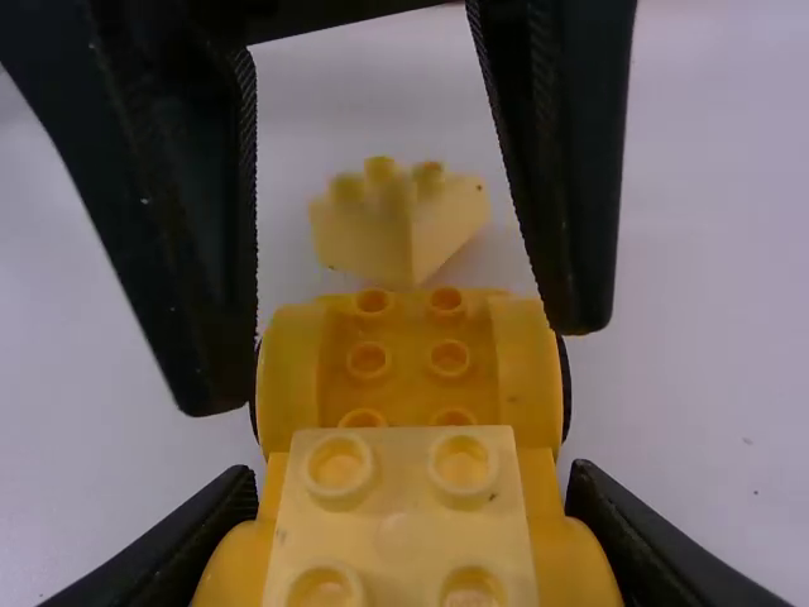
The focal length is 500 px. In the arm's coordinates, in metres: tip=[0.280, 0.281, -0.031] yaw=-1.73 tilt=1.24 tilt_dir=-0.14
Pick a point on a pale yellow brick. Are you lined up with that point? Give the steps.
Pale yellow brick: at (401, 507)
Spot straight below the gripper: (409, 491)
Gap right in the picture ≈ 0.001 m
Gap up in the picture ≈ -0.016 m
Picture right, in the arm's axes = (cos(yaw), sin(yaw)) = (cos(-1.73), sin(-1.73)) = (-0.159, -0.987)
Picture up, in the arm's axes = (-sin(yaw), cos(yaw)) = (0.987, -0.159)
Move = gap right * picture right + gap up * picture up = 0.001 * (-0.159, -0.987) + (-0.016) * (0.987, -0.159) = (-0.016, 0.002) m
New position = tip + move = (0.280, 0.281) + (-0.016, 0.002) = (0.264, 0.283) m
Distance to move = sqrt((-0.016)^2 + 0.002^2) = 0.016 m
Lined up (within 0.02 m)? 0.016 < 0.02, so yes
